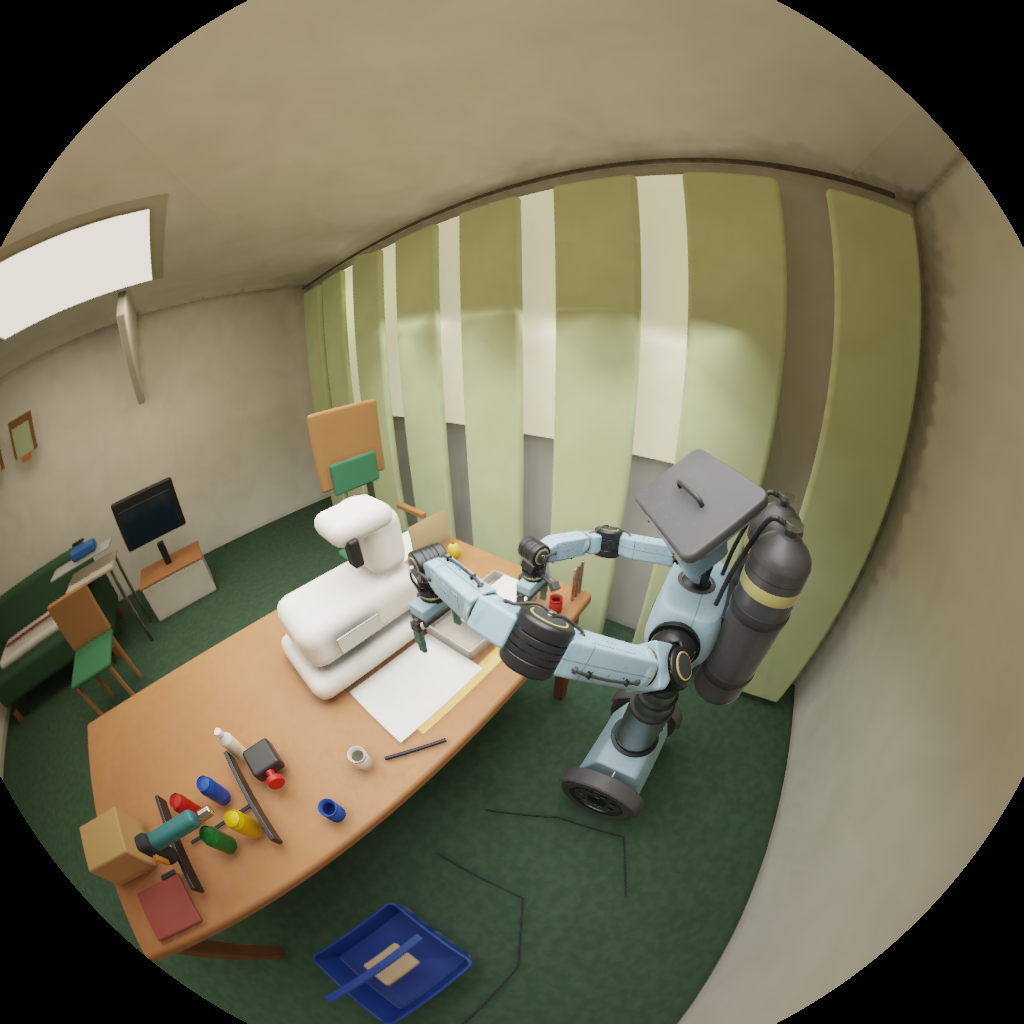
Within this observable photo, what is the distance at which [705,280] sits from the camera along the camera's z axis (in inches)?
37.89

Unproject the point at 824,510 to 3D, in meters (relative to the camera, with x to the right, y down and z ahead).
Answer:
(1.246, -0.006, 0.989)

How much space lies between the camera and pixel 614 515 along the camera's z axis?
63.89 inches

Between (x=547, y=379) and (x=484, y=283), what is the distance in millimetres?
629

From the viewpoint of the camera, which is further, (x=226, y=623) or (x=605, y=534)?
(x=226, y=623)

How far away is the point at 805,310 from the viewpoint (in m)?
0.91

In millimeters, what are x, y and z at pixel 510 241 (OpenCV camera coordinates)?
(-7, -1321, 1338)

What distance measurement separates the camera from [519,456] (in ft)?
6.06

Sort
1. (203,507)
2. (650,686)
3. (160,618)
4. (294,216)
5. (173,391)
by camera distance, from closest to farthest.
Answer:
(650,686), (294,216), (160,618), (173,391), (203,507)

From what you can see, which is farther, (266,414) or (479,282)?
(266,414)

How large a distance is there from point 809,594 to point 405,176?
9.276ft

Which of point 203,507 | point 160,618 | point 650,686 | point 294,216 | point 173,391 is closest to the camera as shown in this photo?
point 650,686

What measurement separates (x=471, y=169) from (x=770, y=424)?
1859 millimetres

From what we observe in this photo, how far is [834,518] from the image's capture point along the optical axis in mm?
967

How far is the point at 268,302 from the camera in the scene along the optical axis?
2663 mm

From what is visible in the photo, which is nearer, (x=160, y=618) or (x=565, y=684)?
(x=565, y=684)

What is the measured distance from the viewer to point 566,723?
1.53 metres

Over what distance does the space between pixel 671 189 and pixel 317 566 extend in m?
3.61

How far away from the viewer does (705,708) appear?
1.49 metres

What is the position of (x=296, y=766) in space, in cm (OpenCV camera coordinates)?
(-59.9, 70.7, 64.9)

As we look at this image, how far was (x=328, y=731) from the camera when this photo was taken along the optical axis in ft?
2.54

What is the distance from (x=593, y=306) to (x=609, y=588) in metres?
1.41

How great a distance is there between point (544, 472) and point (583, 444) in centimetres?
52.8
